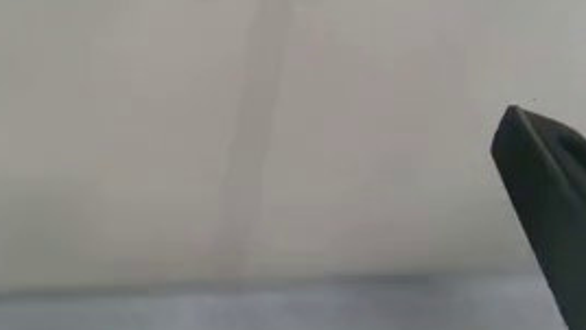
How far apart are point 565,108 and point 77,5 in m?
0.46

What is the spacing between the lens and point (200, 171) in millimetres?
640

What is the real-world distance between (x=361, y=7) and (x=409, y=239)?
35.0 cm

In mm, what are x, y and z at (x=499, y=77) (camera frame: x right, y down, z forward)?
(174, -75, 647)

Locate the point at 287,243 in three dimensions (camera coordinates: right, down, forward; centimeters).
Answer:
(-0.8, 8.4, 76.9)

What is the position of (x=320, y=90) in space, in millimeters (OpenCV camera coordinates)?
(20, -61, 601)

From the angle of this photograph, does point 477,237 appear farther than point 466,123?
Yes

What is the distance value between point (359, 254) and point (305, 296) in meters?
0.14

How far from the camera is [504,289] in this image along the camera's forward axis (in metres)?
1.00

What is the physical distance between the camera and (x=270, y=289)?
0.92 meters

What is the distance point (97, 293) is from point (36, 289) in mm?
142

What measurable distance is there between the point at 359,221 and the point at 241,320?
0.717 ft

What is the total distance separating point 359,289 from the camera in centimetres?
95.6

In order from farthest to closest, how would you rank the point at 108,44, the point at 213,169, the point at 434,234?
the point at 434,234
the point at 213,169
the point at 108,44

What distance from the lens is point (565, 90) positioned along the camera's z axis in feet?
2.24

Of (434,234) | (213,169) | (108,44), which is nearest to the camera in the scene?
(108,44)

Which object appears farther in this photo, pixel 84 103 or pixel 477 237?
pixel 477 237

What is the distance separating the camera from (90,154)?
23.18 inches

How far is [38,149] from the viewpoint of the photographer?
568 millimetres

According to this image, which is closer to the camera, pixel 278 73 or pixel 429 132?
pixel 278 73

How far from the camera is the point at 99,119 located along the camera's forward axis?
1.841ft

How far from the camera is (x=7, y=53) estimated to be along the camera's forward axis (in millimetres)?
489

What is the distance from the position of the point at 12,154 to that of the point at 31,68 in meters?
0.10
